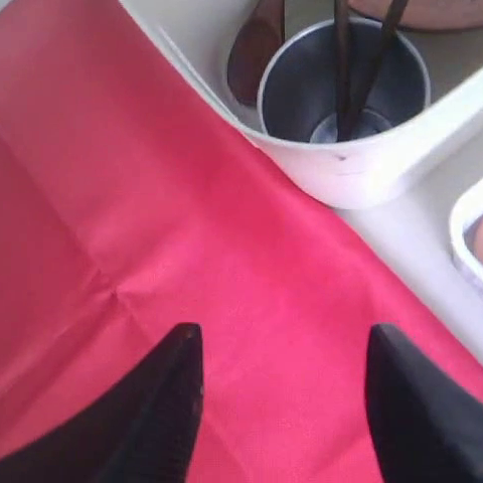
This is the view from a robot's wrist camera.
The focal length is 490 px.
**How far is the fingertip position from the red cloth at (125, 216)?**
22.5 centimetres.

